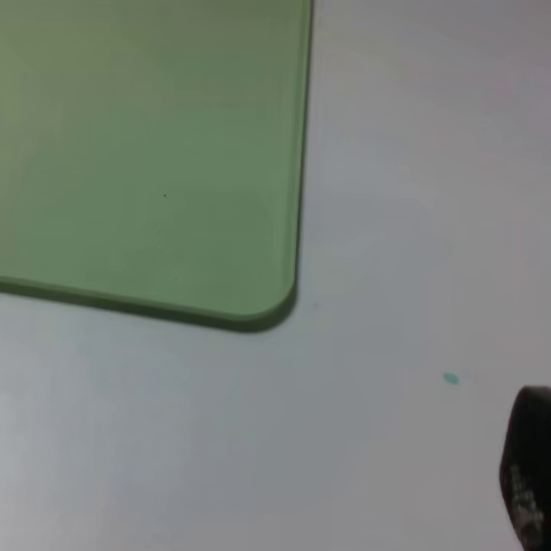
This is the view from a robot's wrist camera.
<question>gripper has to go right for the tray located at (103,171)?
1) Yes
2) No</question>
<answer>2</answer>
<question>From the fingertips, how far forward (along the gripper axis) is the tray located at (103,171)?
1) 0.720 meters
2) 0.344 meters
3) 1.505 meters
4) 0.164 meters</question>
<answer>2</answer>
